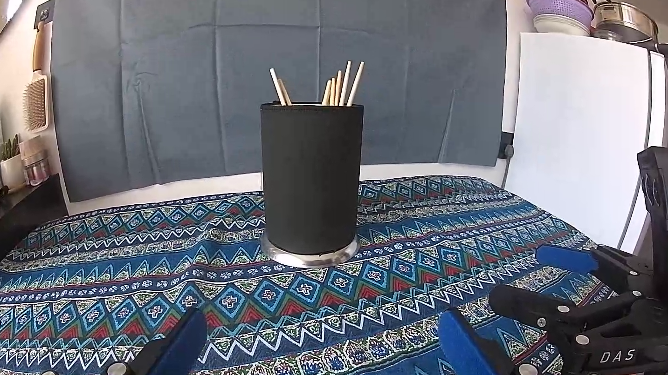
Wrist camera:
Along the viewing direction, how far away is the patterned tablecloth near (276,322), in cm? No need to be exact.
Somewhere near 23 centimeters.
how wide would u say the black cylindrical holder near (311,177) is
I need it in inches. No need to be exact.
Maybe 4 inches.
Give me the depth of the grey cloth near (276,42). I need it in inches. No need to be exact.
19 inches.
